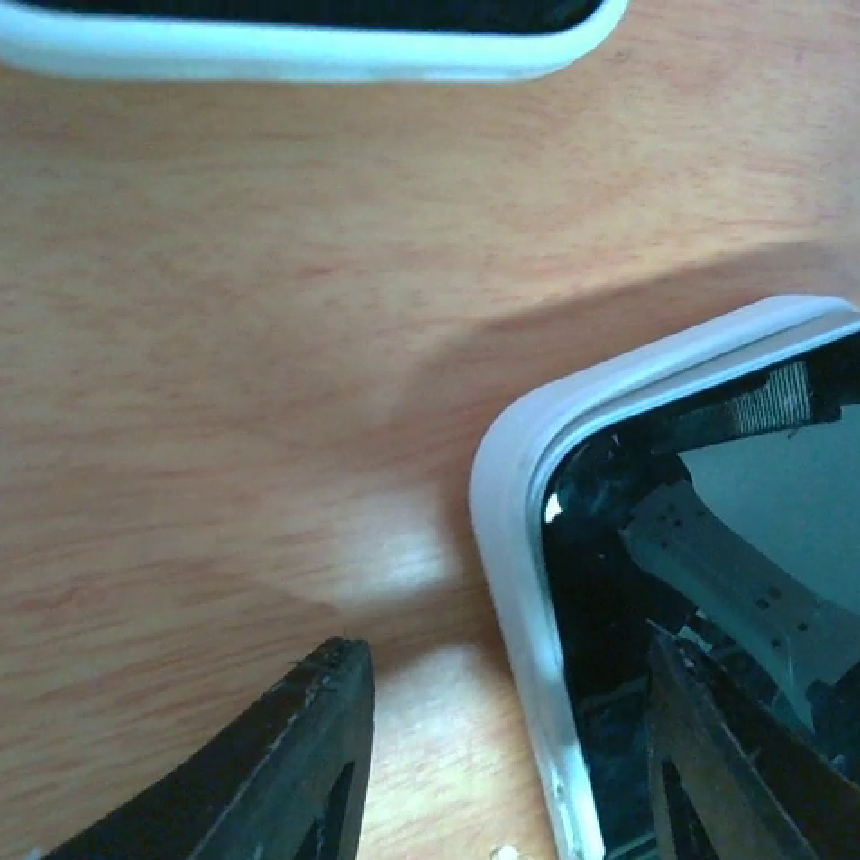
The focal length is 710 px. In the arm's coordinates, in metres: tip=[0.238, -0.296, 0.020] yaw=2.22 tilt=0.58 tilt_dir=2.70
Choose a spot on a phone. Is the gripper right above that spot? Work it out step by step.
Phone: pixel (704, 487)
Where the gripper would land: (509, 677)
Offset right in the image ≈ 0.028 m
Offset up in the image ≈ 0.024 m
Image right, in the arm's axes = (cos(yaw), sin(yaw)) = (cos(2.22), sin(2.22)) = (-0.605, 0.797)
Image up, in the arm's axes = (-sin(yaw), cos(yaw)) = (-0.797, -0.605)
Move = offset right * image right + offset up * image up = 0.028 * (-0.605, 0.797) + 0.024 * (-0.797, -0.605) = (-0.036, 0.008) m
New position = tip + move = (0.238, -0.296) + (-0.036, 0.008) = (0.202, -0.288) m
Length of the move = sqrt((-0.036)^2 + 0.008^2) = 0.037 m
Lined up (within 0.02 m)? 0.037 >= 0.02, so no
